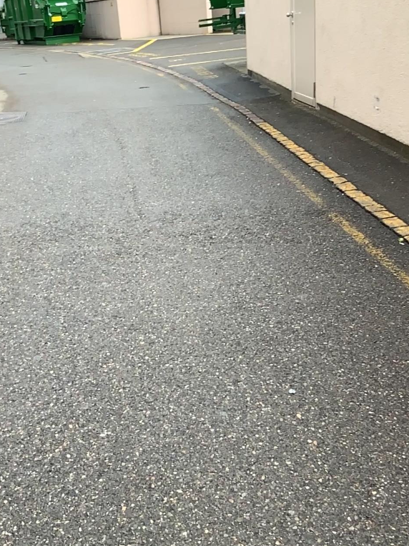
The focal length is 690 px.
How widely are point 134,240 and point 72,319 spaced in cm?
112

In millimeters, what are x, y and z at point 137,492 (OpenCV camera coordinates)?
(-223, 732, 2317)

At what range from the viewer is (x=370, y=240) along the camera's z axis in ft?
14.5

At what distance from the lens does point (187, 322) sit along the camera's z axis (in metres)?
3.47

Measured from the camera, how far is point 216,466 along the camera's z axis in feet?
8.00

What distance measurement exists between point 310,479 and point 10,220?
3.26 metres

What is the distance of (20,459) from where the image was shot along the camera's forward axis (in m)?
2.50

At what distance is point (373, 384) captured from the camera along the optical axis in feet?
9.52

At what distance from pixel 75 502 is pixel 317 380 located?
1157 millimetres

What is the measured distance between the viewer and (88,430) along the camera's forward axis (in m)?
2.66

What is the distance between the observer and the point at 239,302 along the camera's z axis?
366cm

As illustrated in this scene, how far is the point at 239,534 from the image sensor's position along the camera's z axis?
213 centimetres

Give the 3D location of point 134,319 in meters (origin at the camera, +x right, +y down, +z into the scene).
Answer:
(-0.35, 0.23, 3.52)

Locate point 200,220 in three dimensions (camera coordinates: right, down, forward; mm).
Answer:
(-32, -361, 4824)

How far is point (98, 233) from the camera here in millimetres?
4655
